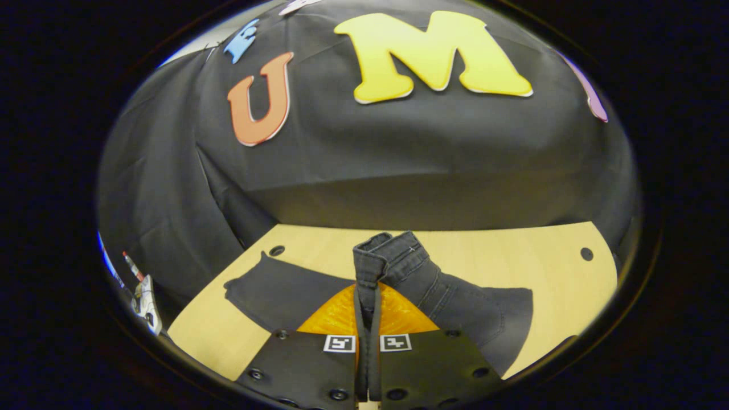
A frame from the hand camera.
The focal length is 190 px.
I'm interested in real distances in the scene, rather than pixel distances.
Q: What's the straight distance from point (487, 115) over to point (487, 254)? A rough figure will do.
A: roughly 32 centimeters
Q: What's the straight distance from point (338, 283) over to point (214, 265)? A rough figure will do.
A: roughly 68 centimeters
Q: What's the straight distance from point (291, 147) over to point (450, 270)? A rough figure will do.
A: roughly 49 centimeters
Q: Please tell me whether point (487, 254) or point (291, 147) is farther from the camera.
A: point (291, 147)
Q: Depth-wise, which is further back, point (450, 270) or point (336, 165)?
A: point (336, 165)
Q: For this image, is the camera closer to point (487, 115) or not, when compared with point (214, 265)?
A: yep
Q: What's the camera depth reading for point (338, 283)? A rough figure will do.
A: roughly 32 centimeters
